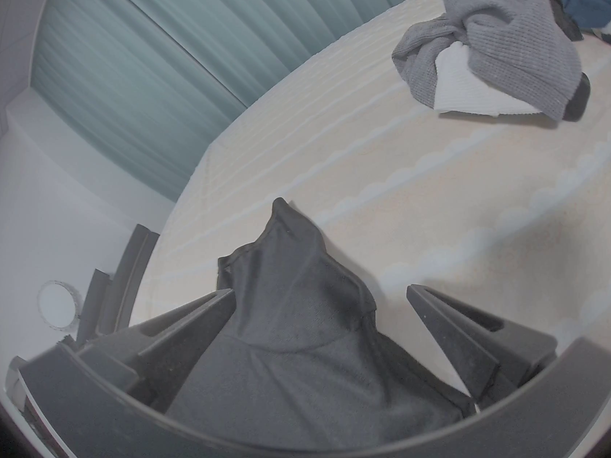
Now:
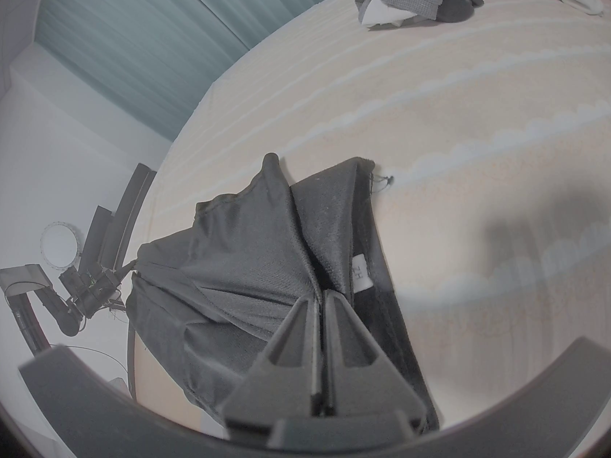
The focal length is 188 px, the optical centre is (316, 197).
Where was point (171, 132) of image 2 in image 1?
[173, 192]
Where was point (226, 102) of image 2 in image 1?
[225, 194]
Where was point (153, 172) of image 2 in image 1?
[154, 233]
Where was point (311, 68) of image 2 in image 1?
[358, 186]
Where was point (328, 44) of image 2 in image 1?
[371, 132]
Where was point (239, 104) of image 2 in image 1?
[243, 212]
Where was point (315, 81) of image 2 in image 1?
[383, 235]
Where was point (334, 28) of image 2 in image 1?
[366, 98]
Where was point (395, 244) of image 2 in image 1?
out of view
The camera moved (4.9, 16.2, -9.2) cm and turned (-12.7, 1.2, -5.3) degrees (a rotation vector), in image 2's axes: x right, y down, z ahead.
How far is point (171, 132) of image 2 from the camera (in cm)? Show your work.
Match in image 1: (173, 192)
Lens distortion: too large to triangulate
Depth: about 195.3 cm
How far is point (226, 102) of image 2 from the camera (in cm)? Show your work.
Match in image 1: (225, 194)
Lens distortion: too large to triangulate
Depth: about 49.0 cm
